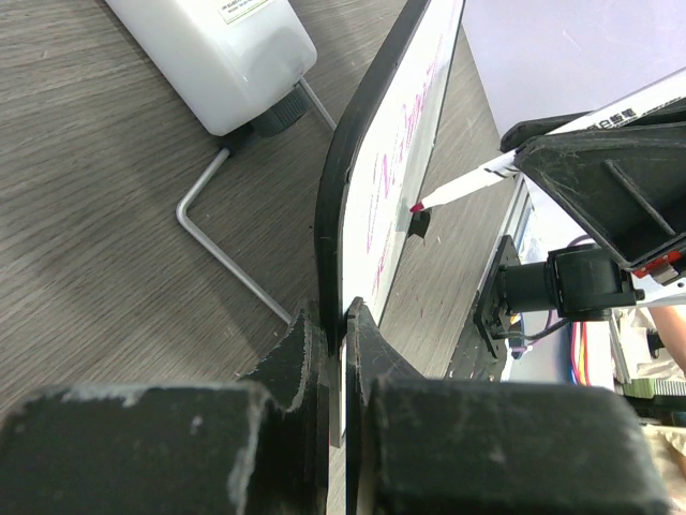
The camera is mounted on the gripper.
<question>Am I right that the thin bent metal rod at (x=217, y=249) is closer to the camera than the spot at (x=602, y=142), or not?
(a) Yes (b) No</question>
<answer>b</answer>
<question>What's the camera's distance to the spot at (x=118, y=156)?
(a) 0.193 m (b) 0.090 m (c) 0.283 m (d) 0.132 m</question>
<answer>a</answer>
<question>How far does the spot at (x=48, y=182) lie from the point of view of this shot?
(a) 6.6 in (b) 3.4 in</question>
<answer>a</answer>
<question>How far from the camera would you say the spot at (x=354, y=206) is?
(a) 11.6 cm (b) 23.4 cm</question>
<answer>a</answer>
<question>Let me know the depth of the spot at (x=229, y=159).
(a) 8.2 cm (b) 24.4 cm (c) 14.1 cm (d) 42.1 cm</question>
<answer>b</answer>
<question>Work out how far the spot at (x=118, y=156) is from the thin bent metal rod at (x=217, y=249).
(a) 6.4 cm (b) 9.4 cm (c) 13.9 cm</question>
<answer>a</answer>
